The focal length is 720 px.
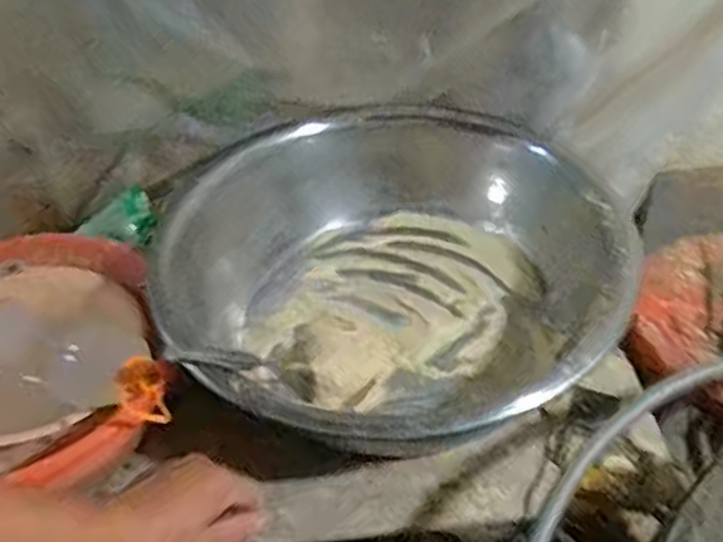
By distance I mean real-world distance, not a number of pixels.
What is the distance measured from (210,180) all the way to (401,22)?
0.36m

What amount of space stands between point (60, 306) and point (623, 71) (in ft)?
2.74

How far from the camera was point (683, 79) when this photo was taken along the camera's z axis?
969 millimetres

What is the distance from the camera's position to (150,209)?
1.03 meters

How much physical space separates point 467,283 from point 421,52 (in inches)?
13.93

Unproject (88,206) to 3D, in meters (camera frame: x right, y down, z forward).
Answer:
(-0.411, -0.099, 1.144)

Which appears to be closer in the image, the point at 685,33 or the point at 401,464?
the point at 401,464

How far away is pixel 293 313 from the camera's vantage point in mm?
1040

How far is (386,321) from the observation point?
1.03 metres

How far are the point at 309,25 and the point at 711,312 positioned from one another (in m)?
0.68

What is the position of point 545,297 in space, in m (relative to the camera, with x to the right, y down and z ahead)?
(0.269, 0.038, 1.036)

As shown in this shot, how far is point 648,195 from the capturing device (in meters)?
1.10

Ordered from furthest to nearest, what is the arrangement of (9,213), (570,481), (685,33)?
(9,213) > (685,33) > (570,481)

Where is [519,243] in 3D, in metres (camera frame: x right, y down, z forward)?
(0.249, -0.044, 1.111)

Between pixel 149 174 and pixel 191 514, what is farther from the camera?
pixel 149 174

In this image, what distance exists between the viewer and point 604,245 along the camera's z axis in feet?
3.02

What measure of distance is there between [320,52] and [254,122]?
0.15 metres

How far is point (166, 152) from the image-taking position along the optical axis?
111.3 centimetres

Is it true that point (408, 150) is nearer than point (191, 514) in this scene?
No

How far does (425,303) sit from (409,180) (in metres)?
0.21

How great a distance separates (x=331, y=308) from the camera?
104.1 centimetres

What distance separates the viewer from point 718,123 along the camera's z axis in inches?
40.95

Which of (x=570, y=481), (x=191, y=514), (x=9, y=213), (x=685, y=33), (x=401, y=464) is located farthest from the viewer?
(x=9, y=213)
